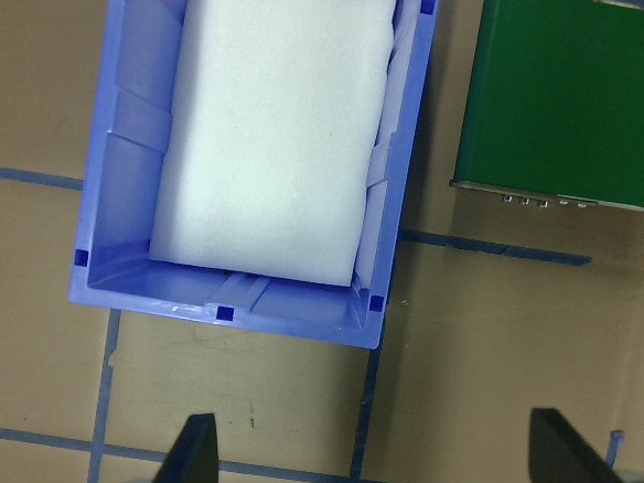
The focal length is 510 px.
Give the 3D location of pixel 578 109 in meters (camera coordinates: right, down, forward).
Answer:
(0.196, -0.101, 0.386)

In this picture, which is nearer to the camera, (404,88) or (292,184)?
(404,88)

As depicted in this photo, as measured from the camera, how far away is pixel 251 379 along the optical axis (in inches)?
18.62

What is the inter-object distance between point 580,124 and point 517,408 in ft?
0.86

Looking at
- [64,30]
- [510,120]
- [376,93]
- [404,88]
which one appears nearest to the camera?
[404,88]

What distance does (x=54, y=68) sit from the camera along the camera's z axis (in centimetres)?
45.4

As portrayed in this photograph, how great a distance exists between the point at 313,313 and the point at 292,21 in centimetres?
24.0

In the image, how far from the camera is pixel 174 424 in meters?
0.48

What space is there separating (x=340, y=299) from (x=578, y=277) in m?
0.23

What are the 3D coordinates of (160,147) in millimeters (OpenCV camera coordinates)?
(-129, -75, 408)

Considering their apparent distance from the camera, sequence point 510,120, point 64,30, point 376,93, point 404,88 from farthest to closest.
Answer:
point 64,30 → point 376,93 → point 510,120 → point 404,88

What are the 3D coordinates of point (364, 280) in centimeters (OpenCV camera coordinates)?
(3.0, 2.8, 36.4)

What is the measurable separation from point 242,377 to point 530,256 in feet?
0.94

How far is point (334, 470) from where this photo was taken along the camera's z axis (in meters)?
0.48

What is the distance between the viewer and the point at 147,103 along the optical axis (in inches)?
14.62

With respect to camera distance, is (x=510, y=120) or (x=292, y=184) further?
(x=292, y=184)

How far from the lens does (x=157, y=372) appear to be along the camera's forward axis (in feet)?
1.55

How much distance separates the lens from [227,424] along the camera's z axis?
476 millimetres

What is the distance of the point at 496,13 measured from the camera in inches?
15.04

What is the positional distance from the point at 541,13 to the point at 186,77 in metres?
0.28

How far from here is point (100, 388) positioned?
47.4 cm

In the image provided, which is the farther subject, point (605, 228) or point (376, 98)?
point (605, 228)

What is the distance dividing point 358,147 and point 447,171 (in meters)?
0.09
